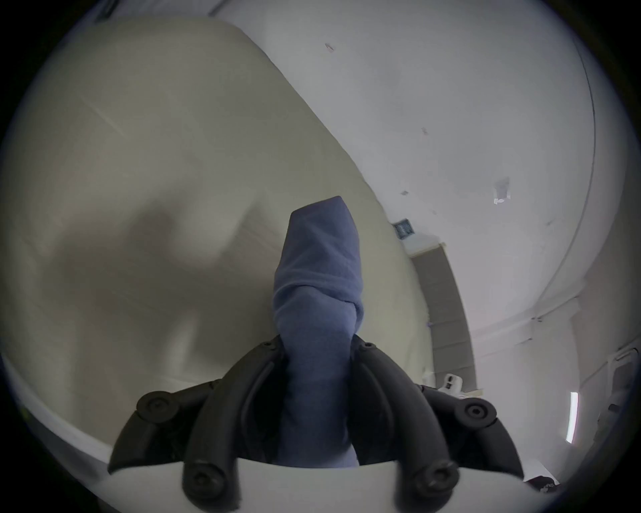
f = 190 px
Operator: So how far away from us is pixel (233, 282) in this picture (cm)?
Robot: 18.6
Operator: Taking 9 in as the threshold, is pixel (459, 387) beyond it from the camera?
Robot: Yes
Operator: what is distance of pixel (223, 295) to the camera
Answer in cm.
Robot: 17.1
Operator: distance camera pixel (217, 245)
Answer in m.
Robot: 0.186
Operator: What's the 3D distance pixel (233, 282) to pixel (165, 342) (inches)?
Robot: 3.7
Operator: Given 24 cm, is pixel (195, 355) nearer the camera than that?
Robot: Yes
